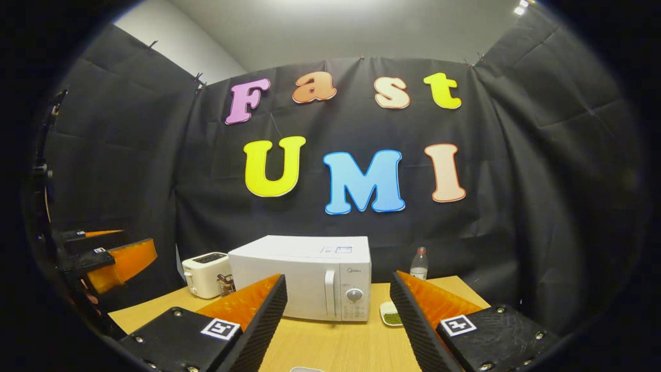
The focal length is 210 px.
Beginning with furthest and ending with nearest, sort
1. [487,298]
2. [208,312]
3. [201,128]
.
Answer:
[201,128], [487,298], [208,312]

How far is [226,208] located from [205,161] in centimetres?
34.9

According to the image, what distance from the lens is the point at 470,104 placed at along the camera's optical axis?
2.723 feet

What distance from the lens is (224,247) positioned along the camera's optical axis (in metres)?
0.934

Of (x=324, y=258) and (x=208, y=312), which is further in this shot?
(x=324, y=258)

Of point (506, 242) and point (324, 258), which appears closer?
point (324, 258)

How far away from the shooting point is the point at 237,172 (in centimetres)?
96.7

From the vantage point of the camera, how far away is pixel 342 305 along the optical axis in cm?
46.9

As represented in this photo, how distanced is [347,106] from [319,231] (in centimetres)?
69.4

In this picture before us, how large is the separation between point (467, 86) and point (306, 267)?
127.2 centimetres

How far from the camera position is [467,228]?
75.4 centimetres

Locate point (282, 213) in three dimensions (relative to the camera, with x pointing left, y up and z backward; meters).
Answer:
(0.220, -0.144, -0.906)

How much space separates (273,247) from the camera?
0.614m

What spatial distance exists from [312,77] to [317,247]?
39.49 inches

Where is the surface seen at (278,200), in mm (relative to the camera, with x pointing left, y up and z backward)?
(240, -75, -917)

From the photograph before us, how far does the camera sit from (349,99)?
94.9cm

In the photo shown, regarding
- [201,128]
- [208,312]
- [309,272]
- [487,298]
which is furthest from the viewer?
[201,128]

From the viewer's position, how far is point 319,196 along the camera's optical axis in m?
0.892

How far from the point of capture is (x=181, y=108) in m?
1.050

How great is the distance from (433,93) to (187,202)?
60.83 inches

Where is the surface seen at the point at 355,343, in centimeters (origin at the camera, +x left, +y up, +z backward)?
(-5.9, -44.6, -36.4)

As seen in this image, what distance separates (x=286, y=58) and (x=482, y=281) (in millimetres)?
3085

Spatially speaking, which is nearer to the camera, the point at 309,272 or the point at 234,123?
the point at 309,272
